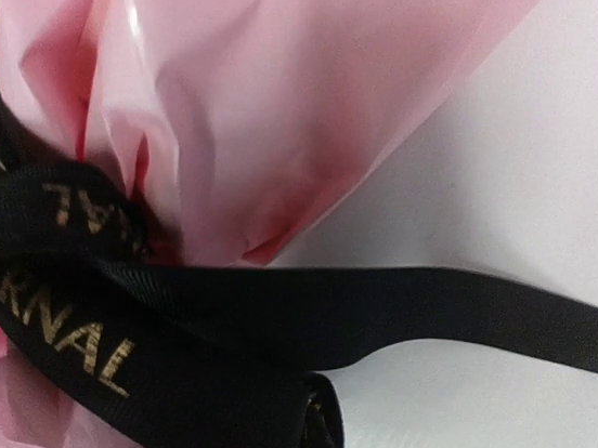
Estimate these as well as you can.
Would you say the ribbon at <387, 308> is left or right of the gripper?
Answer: right
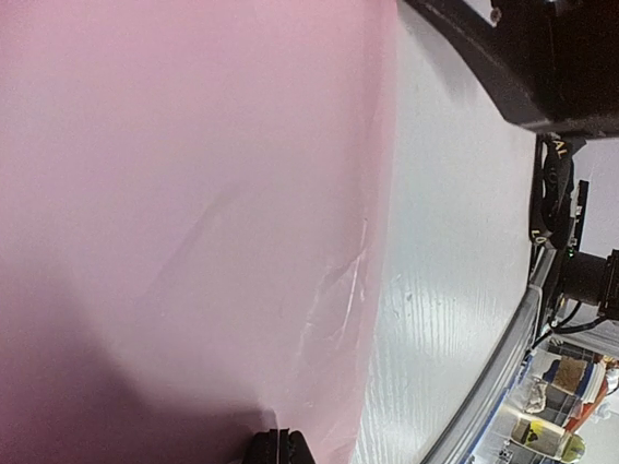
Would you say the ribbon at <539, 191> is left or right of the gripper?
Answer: right
